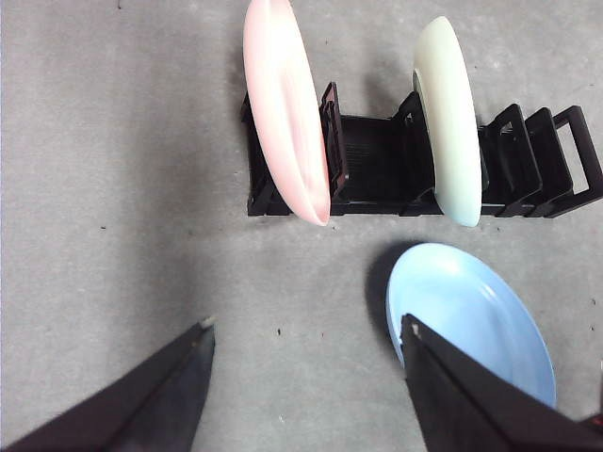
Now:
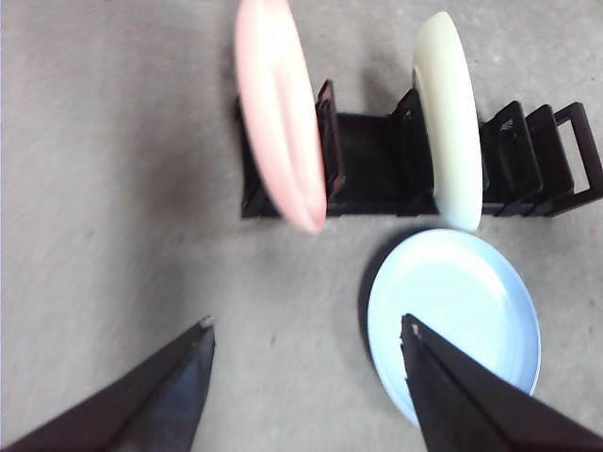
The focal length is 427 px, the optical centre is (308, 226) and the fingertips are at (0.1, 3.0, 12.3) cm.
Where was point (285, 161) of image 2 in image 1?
[291, 160]
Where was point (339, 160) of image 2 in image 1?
[343, 159]
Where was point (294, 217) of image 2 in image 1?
[300, 214]
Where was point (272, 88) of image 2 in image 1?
[278, 85]
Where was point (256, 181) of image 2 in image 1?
[262, 179]
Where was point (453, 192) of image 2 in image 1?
[453, 193]
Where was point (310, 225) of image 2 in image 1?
[315, 221]
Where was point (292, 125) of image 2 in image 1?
[297, 124]
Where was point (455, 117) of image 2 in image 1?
[455, 119]
